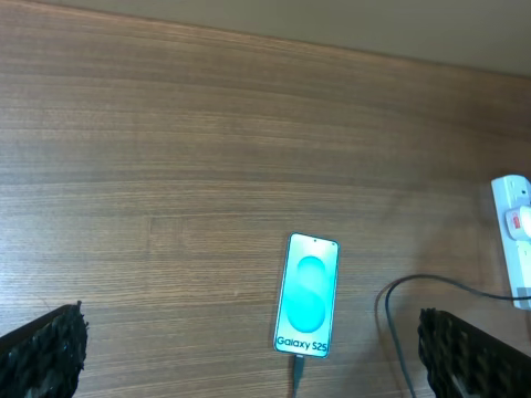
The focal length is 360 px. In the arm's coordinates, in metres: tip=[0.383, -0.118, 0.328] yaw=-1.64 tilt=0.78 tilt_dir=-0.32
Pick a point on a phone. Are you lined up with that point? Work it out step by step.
Phone: pixel (309, 286)
Spot straight below the gripper: (184, 312)
Gap right in the picture ≈ 0.151 m
Gap up in the picture ≈ 0.034 m
Picture right, in the arm's axes = (cos(yaw), sin(yaw)) = (cos(-1.64), sin(-1.64)) = (-0.069, -0.998)
Picture up, in the arm's axes = (-sin(yaw), cos(yaw)) = (0.998, -0.069)
Move = gap right * picture right + gap up * picture up = 0.151 * (-0.069, -0.998) + 0.034 * (0.998, -0.069) = (0.024, -0.153) m
Target = tip + move = (0.383, -0.118) + (0.024, -0.153) = (0.407, -0.271) m
Distance to move = sqrt(0.024^2 + (-0.153)^2) = 0.155 m
Lined up (within 0.02 m)? 0.155 >= 0.02, so no
